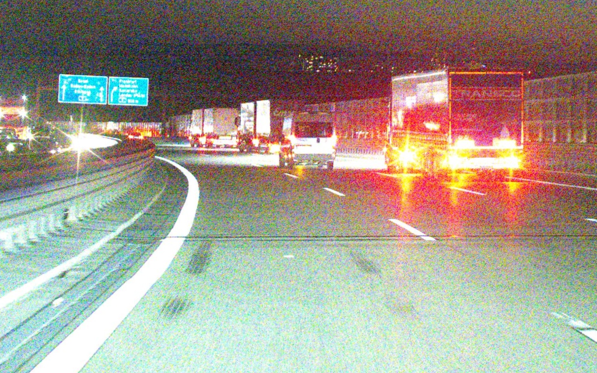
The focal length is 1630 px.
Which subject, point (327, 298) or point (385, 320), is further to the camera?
point (327, 298)

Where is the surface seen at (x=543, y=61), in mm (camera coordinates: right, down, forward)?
(8003, -4080, 53182)

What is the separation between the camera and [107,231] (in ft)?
87.2

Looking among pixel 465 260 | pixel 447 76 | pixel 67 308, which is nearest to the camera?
pixel 67 308

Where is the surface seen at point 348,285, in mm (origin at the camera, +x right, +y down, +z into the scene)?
(555, 1085, 17941)

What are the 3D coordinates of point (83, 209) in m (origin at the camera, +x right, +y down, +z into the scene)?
(-3.08, 0.33, 23.39)

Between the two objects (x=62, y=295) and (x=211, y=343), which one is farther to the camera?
(x=62, y=295)

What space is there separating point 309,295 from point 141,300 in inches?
71.7

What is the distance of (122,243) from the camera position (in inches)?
959

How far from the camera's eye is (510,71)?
2089 inches

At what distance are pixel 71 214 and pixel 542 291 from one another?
7.36 meters

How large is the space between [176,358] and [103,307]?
13.2 ft

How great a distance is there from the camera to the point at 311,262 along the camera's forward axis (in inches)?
840

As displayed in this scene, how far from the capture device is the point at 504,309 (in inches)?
602

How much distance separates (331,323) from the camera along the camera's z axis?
46.6 ft

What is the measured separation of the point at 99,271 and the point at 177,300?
12.4 feet

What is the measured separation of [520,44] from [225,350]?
4195 centimetres

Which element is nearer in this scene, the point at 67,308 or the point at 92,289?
the point at 67,308

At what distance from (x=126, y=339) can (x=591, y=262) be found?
1000cm

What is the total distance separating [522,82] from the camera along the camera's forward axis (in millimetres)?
53182

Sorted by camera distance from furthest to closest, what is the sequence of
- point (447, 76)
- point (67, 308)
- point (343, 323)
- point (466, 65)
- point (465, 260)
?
point (447, 76) > point (466, 65) > point (465, 260) > point (67, 308) > point (343, 323)

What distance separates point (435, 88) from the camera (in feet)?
196

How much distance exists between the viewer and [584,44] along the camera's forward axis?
52727 mm
